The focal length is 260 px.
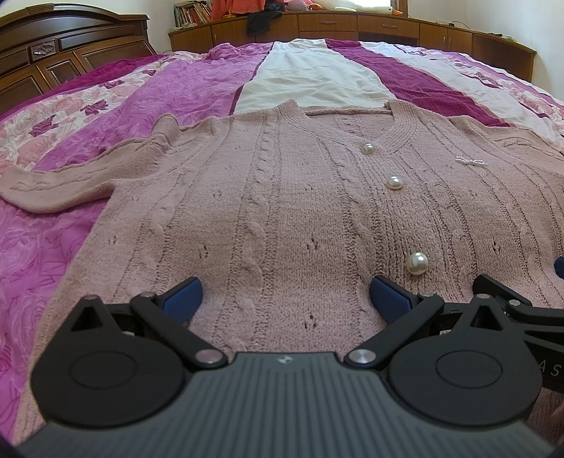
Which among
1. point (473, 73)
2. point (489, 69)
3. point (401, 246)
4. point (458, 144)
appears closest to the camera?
point (401, 246)

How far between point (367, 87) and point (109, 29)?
162.2cm

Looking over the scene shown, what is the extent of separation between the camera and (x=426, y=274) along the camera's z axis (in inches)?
5.11

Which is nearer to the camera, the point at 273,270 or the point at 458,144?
the point at 273,270

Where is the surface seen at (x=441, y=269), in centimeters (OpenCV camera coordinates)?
(8.9, 3.1, 13.1)

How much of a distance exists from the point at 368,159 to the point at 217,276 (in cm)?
16.7

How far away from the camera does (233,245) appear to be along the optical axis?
0.15m

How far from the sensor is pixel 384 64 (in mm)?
641

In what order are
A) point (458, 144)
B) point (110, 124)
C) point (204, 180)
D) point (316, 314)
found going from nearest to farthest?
1. point (316, 314)
2. point (204, 180)
3. point (458, 144)
4. point (110, 124)

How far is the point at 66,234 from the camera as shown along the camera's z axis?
0.564 ft

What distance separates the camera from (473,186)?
0.598ft

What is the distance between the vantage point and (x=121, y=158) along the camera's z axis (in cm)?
28.4

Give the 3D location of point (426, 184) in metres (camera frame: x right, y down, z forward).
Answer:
(0.112, -0.026, 0.188)

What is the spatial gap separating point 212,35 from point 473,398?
259.2 centimetres

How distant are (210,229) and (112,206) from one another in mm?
94

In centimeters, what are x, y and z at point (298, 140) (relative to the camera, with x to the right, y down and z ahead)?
(1.3, -8.3, 27.6)

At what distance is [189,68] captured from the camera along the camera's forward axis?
816mm

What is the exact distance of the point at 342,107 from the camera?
36.4 centimetres

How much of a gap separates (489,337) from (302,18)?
8.185 ft

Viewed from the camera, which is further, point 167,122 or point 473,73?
point 473,73

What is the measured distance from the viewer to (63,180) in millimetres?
261

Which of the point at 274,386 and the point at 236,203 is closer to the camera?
the point at 274,386

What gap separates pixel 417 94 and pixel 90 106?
810 mm
